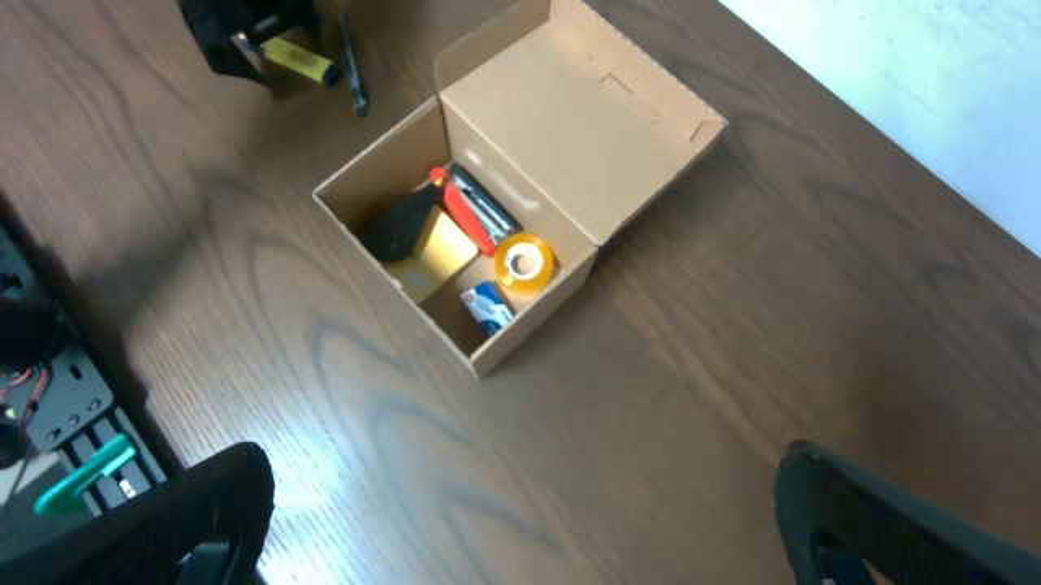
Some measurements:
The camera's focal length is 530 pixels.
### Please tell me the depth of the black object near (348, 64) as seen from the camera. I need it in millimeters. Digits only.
570

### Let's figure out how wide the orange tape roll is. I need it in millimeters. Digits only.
54

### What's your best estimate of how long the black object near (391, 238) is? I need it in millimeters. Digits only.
71

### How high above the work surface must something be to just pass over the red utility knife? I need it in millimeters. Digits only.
30

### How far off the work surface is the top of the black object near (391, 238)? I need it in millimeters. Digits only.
36

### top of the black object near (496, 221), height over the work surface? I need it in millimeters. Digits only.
22

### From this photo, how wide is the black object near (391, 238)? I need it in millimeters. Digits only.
38

